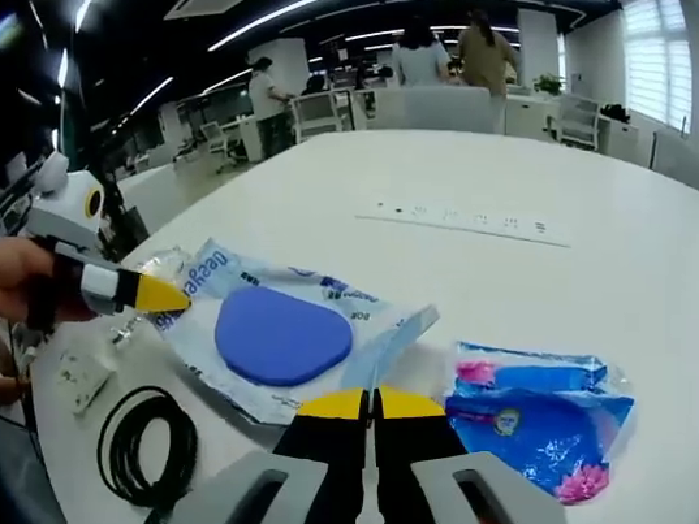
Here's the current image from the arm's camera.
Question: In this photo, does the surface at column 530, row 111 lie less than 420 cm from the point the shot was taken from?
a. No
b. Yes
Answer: b. Yes

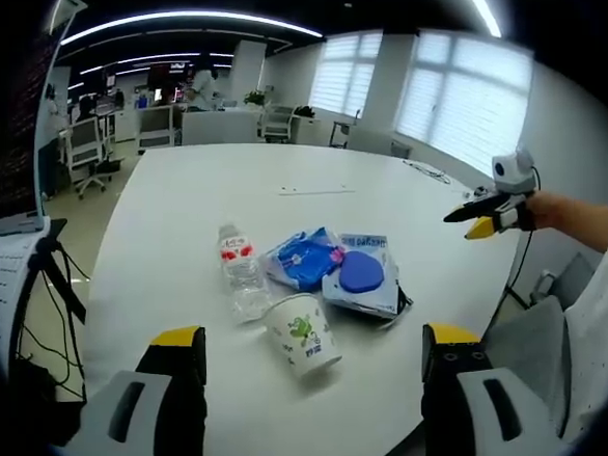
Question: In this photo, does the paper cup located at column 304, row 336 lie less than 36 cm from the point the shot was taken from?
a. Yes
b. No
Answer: a. Yes

